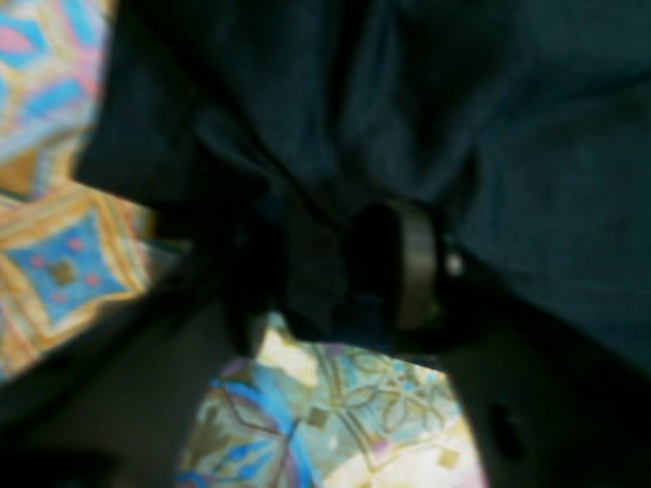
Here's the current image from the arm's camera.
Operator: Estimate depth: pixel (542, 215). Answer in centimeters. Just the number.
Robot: 12
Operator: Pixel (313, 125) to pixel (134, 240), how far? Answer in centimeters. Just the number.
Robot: 7
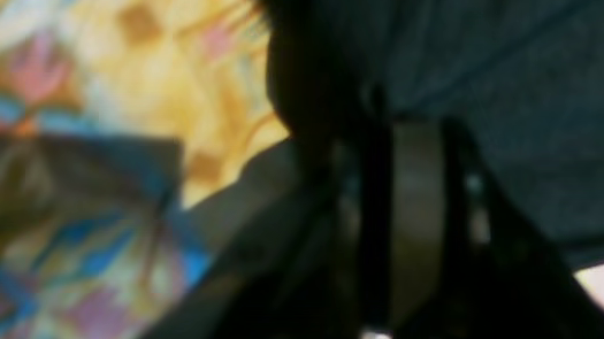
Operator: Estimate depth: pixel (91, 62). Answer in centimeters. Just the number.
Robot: 14
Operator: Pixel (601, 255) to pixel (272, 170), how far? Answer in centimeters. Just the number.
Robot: 8
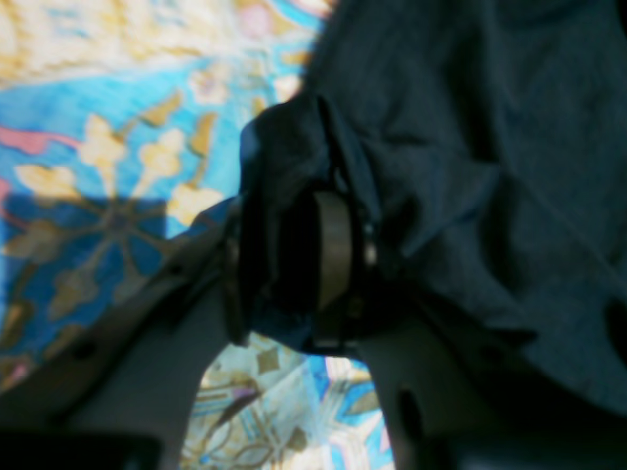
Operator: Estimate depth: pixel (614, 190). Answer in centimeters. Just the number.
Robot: 15
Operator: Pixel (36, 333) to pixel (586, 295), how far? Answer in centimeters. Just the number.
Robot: 20
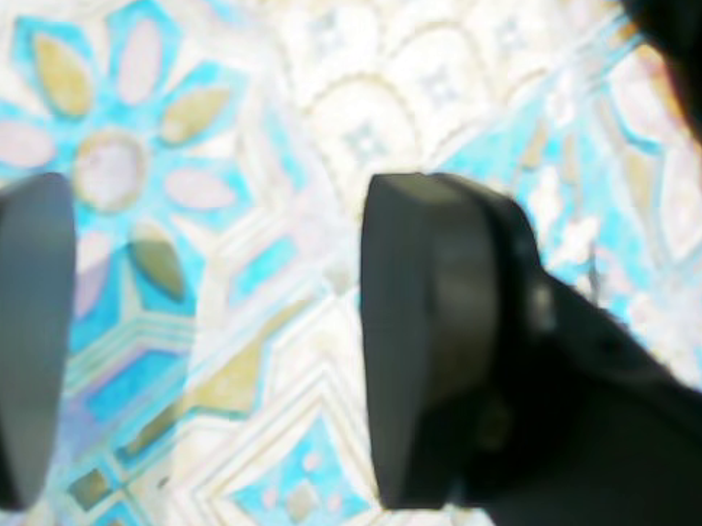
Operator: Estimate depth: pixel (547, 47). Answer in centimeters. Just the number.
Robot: 23
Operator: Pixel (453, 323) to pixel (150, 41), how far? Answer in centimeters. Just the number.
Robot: 11
